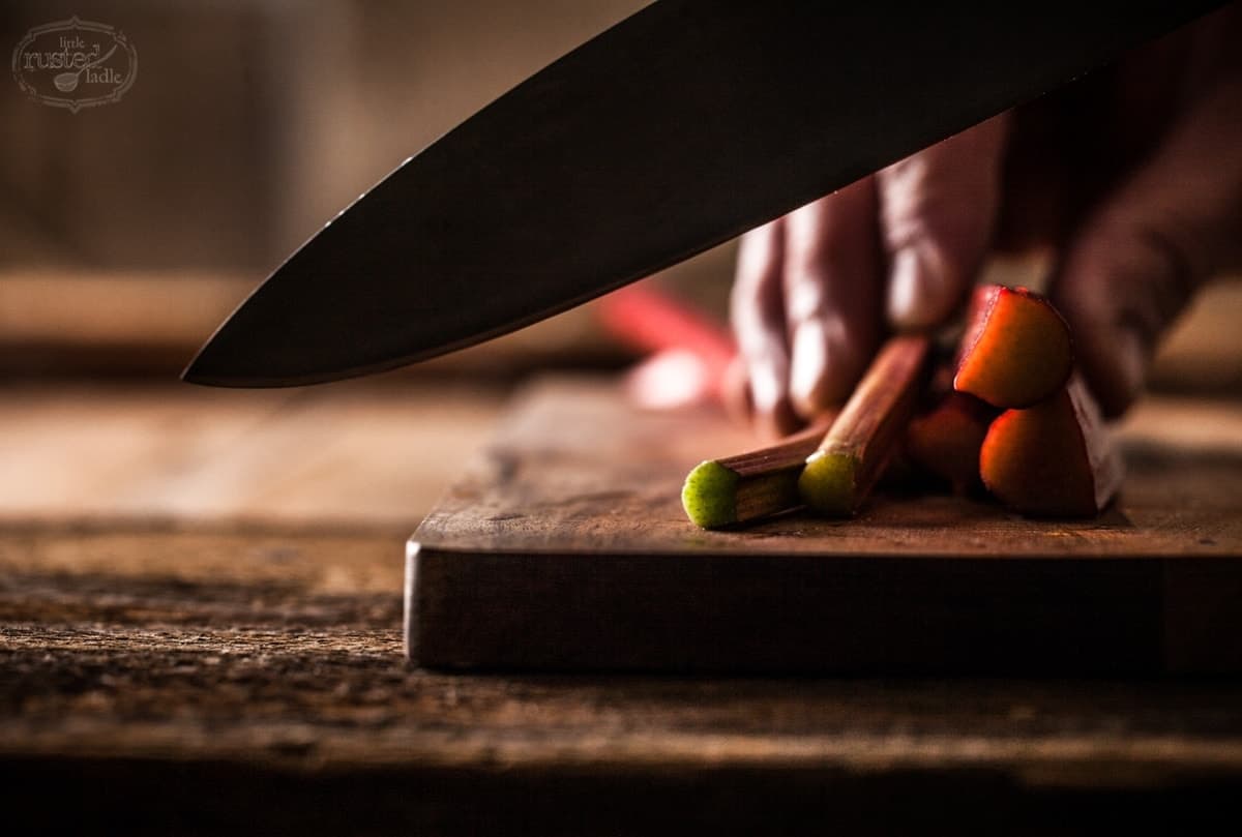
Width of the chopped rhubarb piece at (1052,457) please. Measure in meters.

Approximately 0.026 meters.

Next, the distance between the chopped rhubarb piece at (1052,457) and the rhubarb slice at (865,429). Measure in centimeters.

Straight line: 4.2 centimeters.

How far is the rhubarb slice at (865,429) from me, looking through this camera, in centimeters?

Roughly 40.1 centimeters.

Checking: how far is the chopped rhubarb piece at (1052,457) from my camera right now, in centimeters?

39.6 centimeters from the camera.

